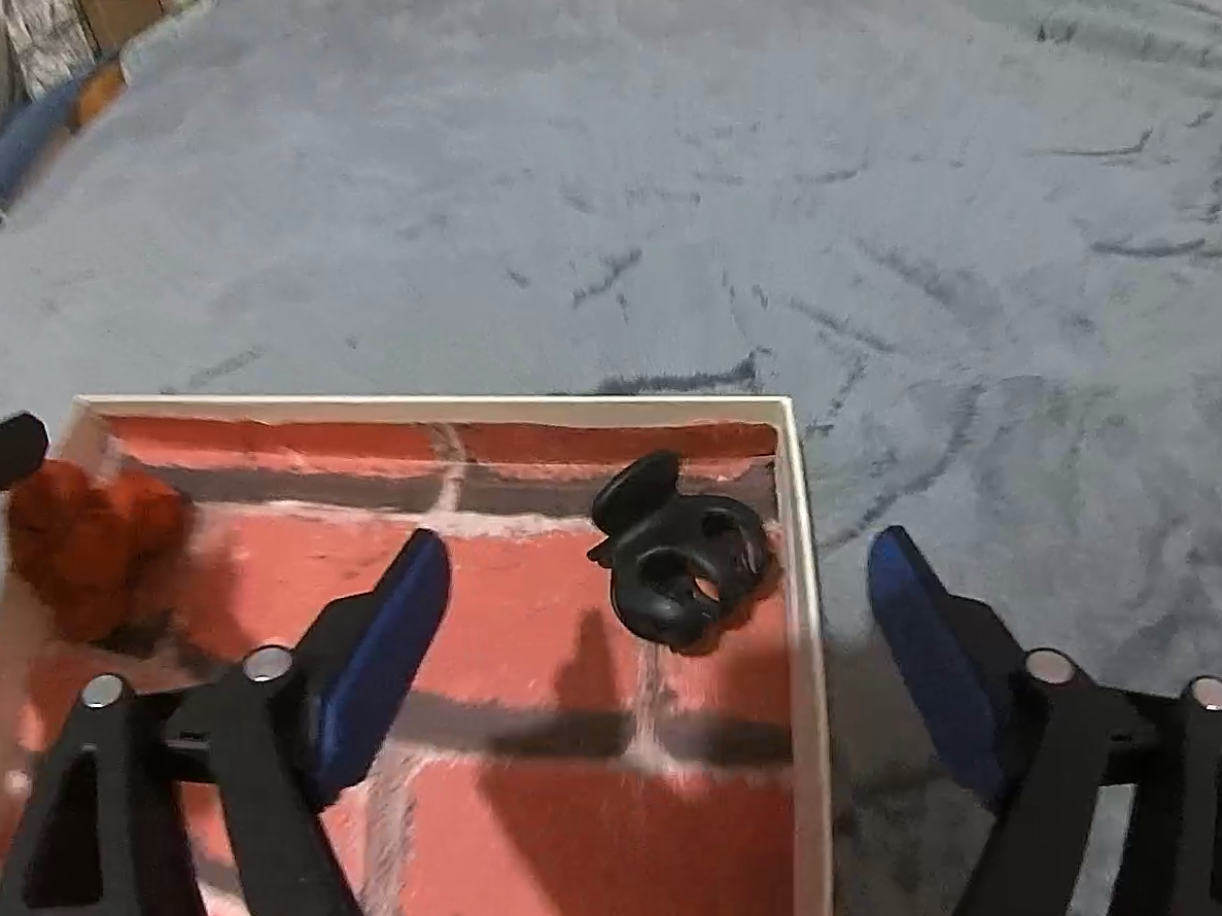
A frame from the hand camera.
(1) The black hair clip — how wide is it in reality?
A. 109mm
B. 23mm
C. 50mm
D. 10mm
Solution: C
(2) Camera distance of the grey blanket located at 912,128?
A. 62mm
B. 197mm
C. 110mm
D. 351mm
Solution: D
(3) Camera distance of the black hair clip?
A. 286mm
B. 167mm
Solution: B
